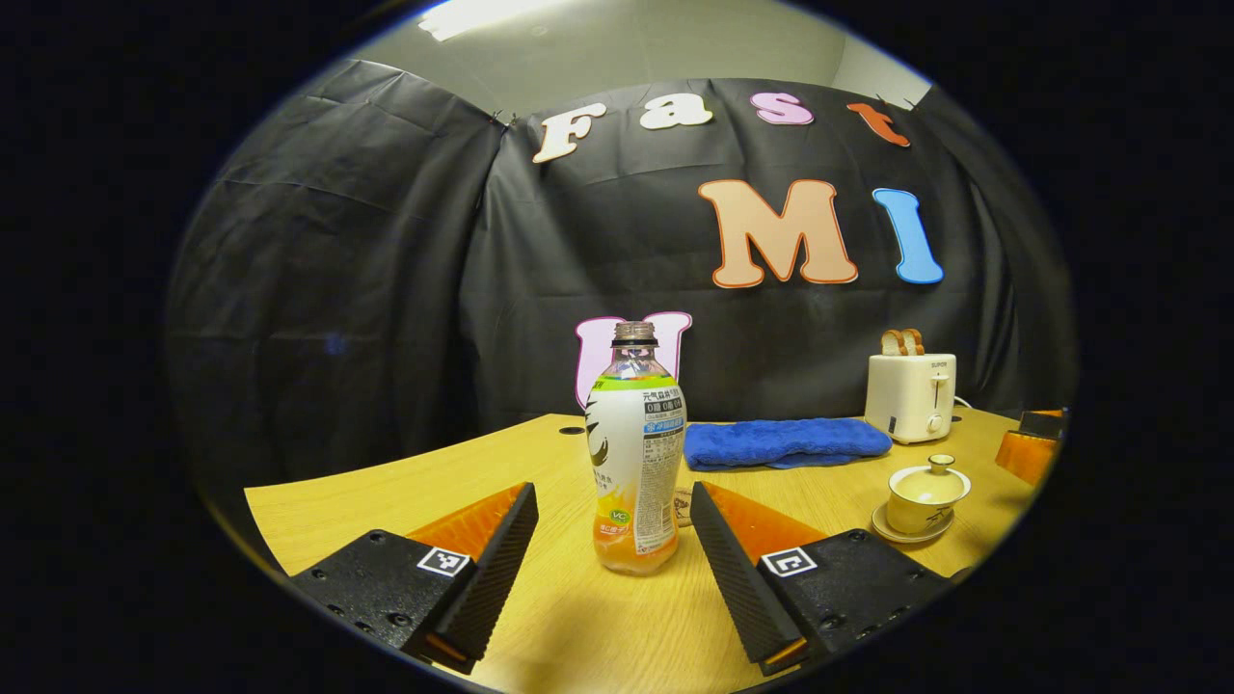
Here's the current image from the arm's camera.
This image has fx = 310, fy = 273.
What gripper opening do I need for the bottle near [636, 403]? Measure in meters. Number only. 0.055
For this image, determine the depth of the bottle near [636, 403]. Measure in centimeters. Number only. 16.5
